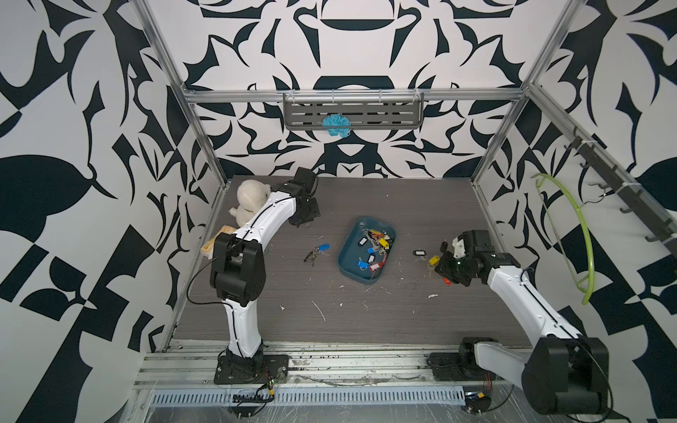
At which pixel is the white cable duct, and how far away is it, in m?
(283, 396), 0.716 m
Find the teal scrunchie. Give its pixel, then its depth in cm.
(338, 125), 92.4 cm
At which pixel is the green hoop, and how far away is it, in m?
(573, 203), 0.711 m
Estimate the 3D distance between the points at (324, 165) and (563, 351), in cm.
99.0
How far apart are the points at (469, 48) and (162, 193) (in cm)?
107.8
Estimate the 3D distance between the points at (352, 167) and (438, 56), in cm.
53.8
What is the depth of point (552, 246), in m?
0.841
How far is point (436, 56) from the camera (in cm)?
85.8
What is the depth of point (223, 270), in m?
0.516
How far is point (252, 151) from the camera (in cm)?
114.2
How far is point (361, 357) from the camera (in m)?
0.786
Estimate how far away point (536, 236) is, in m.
0.910
